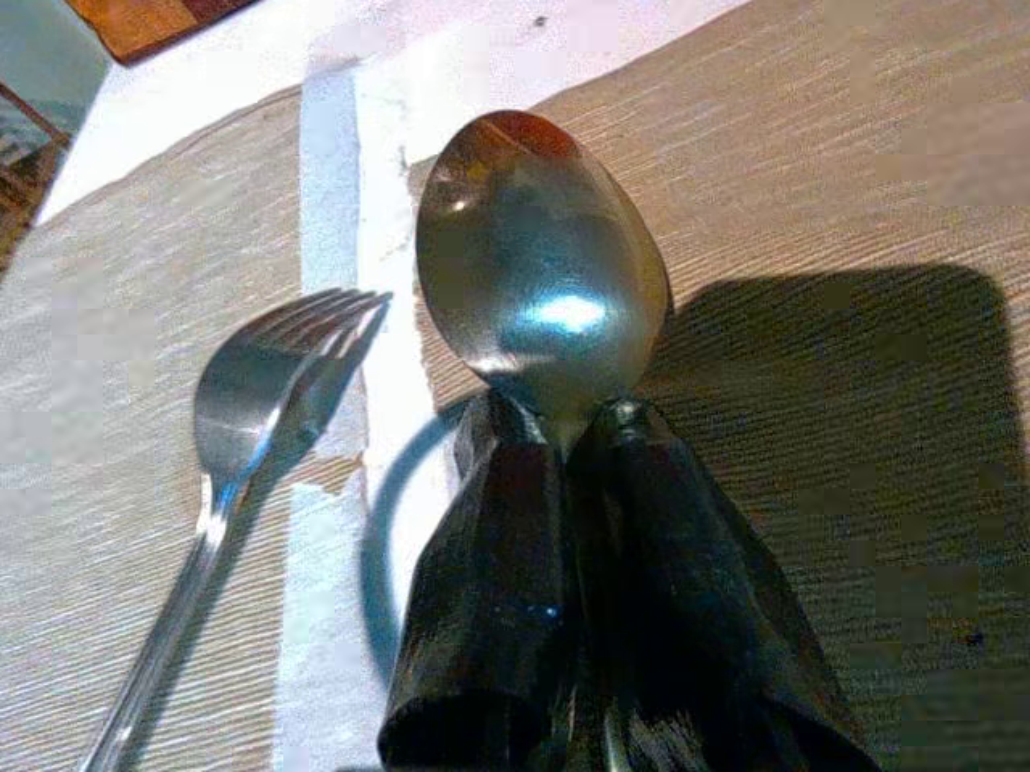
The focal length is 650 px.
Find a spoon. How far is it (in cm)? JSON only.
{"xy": [541, 266], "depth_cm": 9.8}
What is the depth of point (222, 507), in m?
0.131
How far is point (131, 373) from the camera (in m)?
0.178
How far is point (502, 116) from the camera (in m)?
0.114
